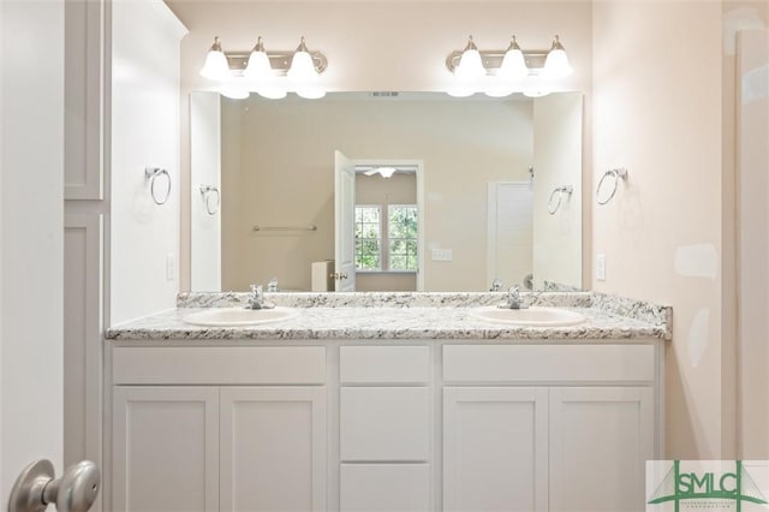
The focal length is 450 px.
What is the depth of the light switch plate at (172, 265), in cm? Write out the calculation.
Edge pixels: (171, 252), (171, 281)
Physical span ≈ 13.5 cm
Span in the image = 281 − 252 = 29 px
Distance = focal length × physical span / span in the image = 450 × 13.5 / 29 = 209.5 cm
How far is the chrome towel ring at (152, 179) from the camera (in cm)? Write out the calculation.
Edge pixels: (152, 167), (163, 205)
Physical span ≈ 17.3 cm
Span in the image = √((163 − 152)² + (205 − 167)²) = 40 px
Distance = focal length × physical span / span in the image = 450 × 17.3 / 40 = 194.6 cm
